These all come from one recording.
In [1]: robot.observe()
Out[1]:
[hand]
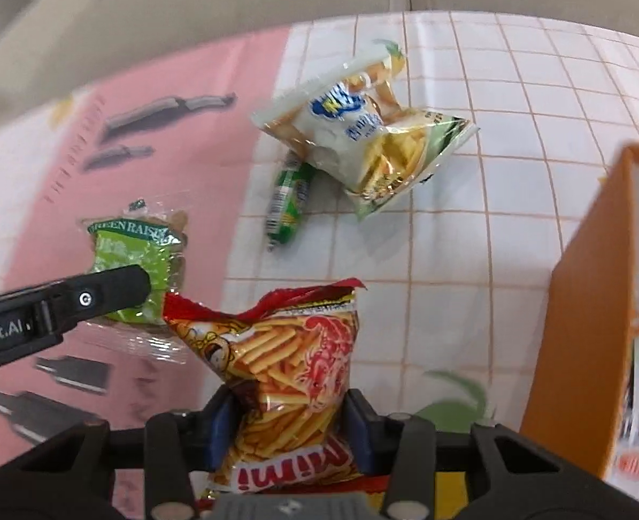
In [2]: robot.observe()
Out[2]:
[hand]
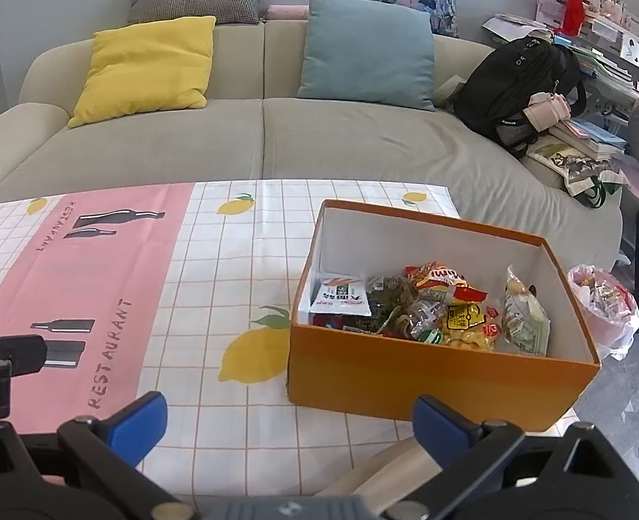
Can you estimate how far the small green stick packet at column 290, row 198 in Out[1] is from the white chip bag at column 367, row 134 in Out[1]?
approx. 6 cm

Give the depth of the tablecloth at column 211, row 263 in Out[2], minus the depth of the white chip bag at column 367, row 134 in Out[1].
31 cm

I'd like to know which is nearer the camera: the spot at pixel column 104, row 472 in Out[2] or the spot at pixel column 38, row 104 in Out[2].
the spot at pixel column 104, row 472 in Out[2]

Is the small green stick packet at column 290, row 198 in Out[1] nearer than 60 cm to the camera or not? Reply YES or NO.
YES

